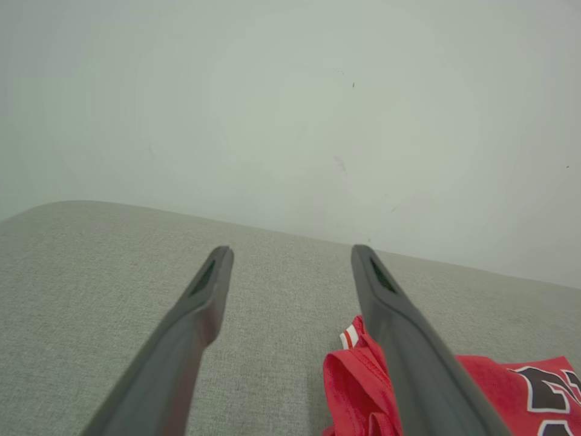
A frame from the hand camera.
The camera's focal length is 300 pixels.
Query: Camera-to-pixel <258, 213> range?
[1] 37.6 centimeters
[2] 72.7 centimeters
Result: 2
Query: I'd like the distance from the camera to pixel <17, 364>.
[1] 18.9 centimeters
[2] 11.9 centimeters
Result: 1
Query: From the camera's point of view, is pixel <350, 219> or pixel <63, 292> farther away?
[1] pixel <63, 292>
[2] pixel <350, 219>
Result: 2
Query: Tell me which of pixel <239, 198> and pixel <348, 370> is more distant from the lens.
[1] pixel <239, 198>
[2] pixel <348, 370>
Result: 1
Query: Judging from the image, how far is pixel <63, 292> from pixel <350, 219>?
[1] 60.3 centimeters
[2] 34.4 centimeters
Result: 1
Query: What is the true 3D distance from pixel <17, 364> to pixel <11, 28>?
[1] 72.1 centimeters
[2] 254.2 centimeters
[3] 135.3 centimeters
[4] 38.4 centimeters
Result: 1
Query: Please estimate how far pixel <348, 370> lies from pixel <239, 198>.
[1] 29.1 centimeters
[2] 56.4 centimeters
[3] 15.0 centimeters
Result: 2
